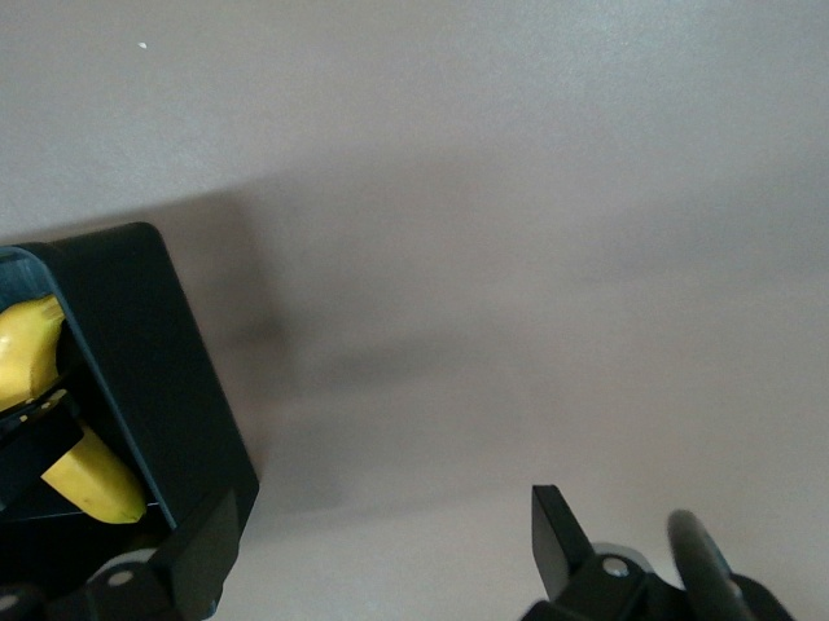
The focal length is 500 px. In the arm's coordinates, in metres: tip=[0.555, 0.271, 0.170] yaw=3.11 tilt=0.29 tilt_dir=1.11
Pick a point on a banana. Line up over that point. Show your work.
Banana: at (91, 478)
Where the gripper would land: (431, 304)
Gap right in the image ≈ -0.215 m
Gap up in the image ≈ -0.101 m
Image right, in the arm's axes = (cos(yaw), sin(yaw)) = (cos(3.11), sin(3.11)) = (-1.000, 0.032)
Image up, in the arm's axes = (-sin(yaw), cos(yaw)) = (-0.032, -1.000)
Move = gap right · image right + gap up · image up = -0.215 · (-1.000, 0.032) + (-0.101) · (-0.032, -1.000) = (0.218, 0.094) m
Goal = tip + move = (0.555, 0.271) + (0.218, 0.094) = (0.773, 0.365) m
Length of the move = √(0.218² + 0.094²) = 0.237 m
Lined up before the move (within 0.02 m)? 0.237 ≥ 0.02, so no
